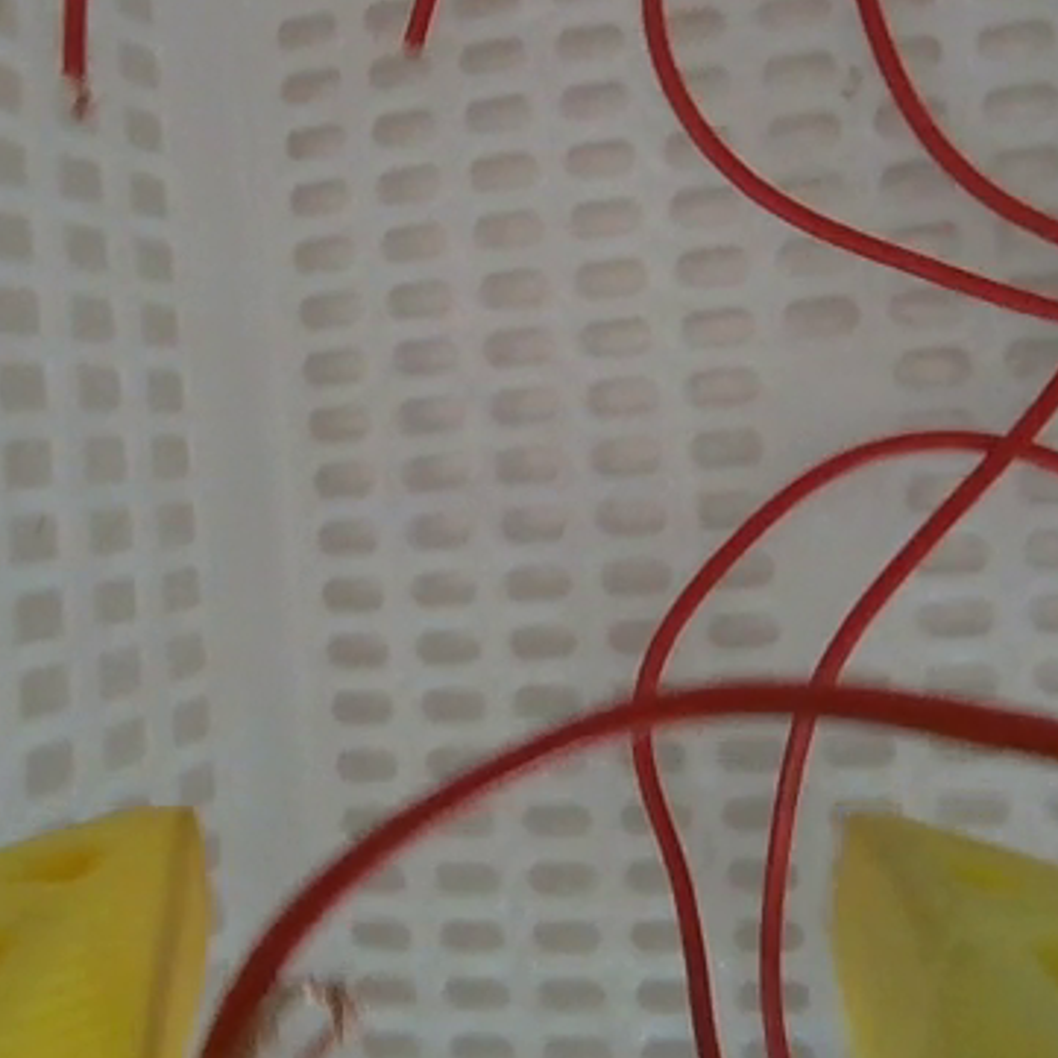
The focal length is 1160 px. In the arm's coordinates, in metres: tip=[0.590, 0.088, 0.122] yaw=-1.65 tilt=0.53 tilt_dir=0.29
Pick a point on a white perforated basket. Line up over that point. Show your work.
White perforated basket: pixel (238, 446)
Spot straight below the gripper: (635, 684)
Offset right in the picture ≈ -0.065 m
Offset up in the picture ≈ 0.037 m
Picture right, in the arm's axes = (cos(yaw), sin(yaw)) = (cos(-1.65), sin(-1.65)) = (-0.079, -0.997)
Picture up, in the arm's axes = (-sin(yaw), cos(yaw)) = (0.997, -0.079)
Move = offset right × picture right + offset up × picture up = -0.065 × (-0.079, -0.997) + 0.037 × (0.997, -0.079) = (0.042, 0.062) m
Target = tip + move = (0.590, 0.088) + (0.042, 0.062) = (0.632, 0.150) m
Length of the move = √(0.042² + 0.062²) = 0.075 m
Lined up to begin with (within 0.02 m)? 0.075 ≥ 0.02, so no
